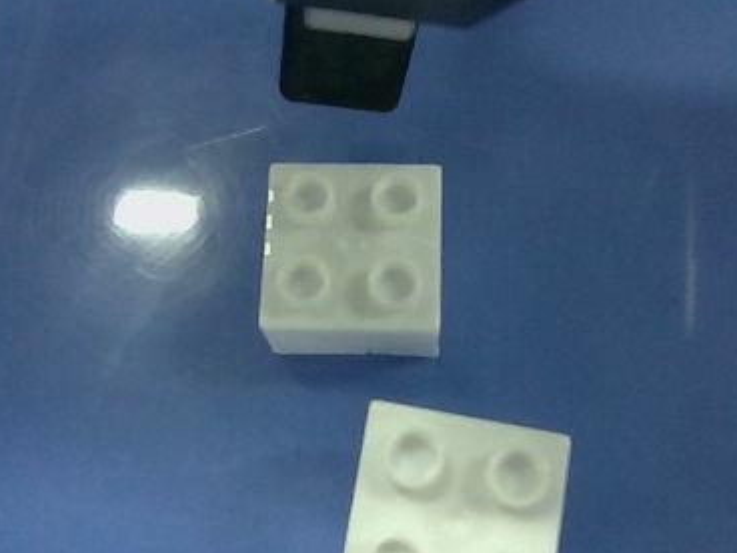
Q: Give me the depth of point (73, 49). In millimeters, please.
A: 205 millimeters
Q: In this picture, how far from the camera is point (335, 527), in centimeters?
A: 17.1 centimeters
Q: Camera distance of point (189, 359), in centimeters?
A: 18.2 centimeters
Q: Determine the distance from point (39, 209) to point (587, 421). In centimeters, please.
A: 11.9 centimeters
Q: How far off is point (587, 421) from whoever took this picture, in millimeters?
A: 175 millimeters
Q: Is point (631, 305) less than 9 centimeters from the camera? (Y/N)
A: N
